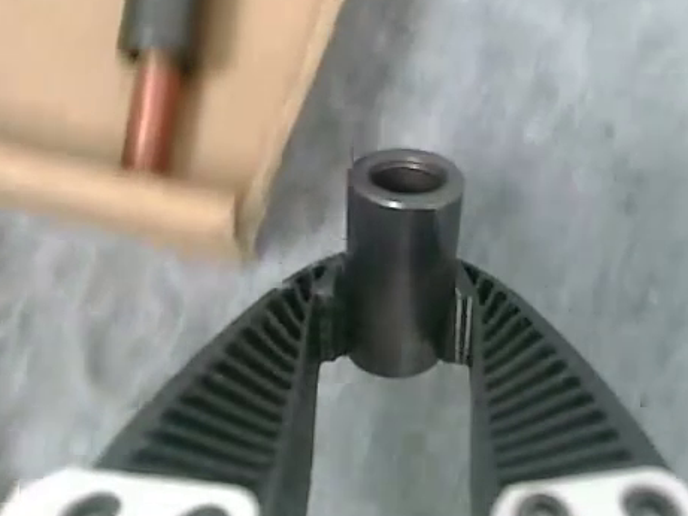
What's the biggest dimension of the dark sleeve located at x=400, y=251? (in cm)
Answer:
3.8 centimeters.
How wide should I open the fingers to get around the dark sleeve located at x=400, y=251? (in cm)
Answer:
1.8 centimeters.
